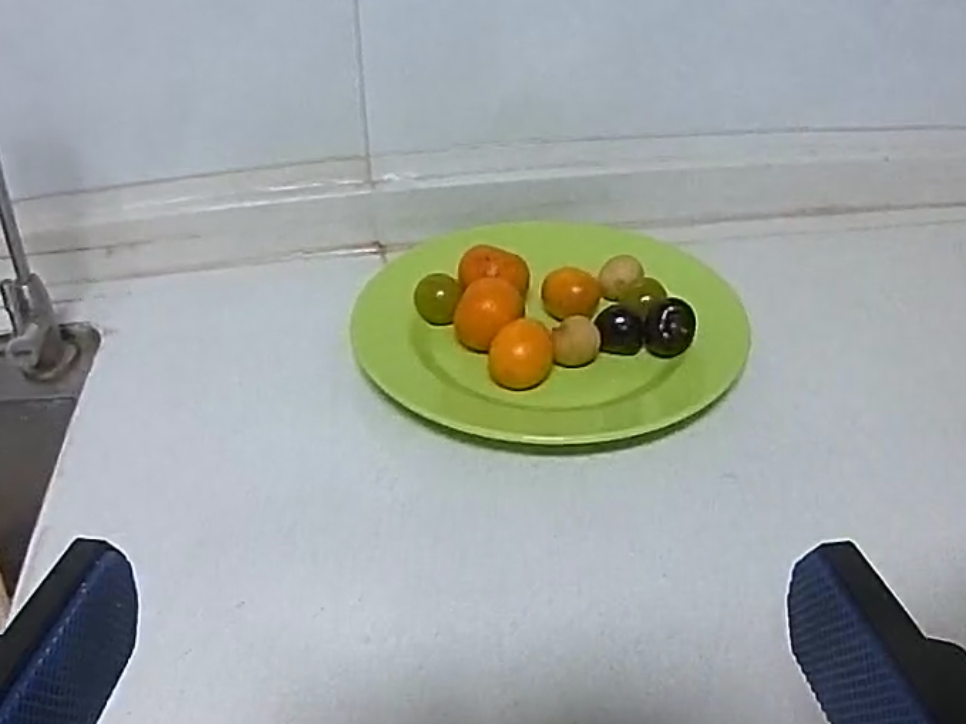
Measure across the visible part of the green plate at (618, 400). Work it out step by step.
True size ≈ 21.7 cm
Edges: (352, 322), (748, 346)
Size in pixels = √((748 - 352)² + (346 - 322)²) = 397 px
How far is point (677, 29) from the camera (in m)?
0.557
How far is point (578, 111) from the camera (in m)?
0.581
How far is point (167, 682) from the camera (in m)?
0.304
